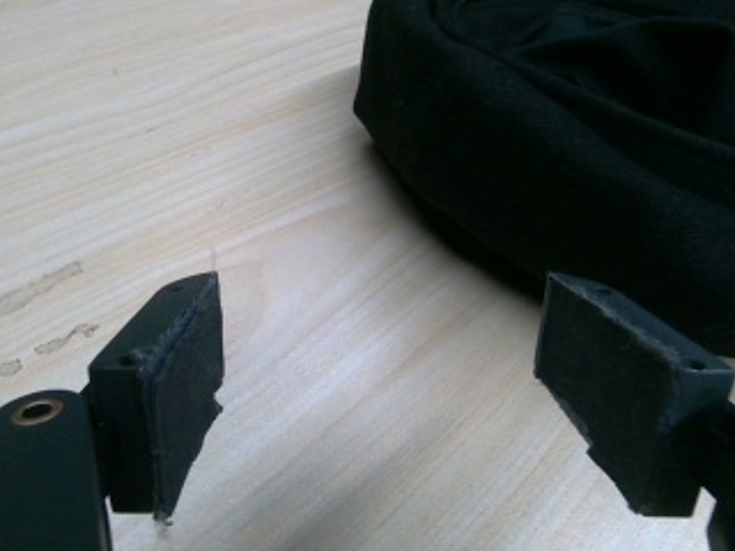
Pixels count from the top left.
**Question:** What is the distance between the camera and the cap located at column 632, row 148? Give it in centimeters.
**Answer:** 14.8 centimeters

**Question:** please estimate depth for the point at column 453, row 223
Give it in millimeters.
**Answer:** 209 millimeters

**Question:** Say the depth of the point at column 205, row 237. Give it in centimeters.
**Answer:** 18.5 centimeters

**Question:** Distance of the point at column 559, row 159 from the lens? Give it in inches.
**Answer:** 5.9 inches

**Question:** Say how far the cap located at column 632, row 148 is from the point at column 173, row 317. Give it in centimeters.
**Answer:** 13.6 centimeters

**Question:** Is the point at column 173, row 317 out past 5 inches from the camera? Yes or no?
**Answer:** no

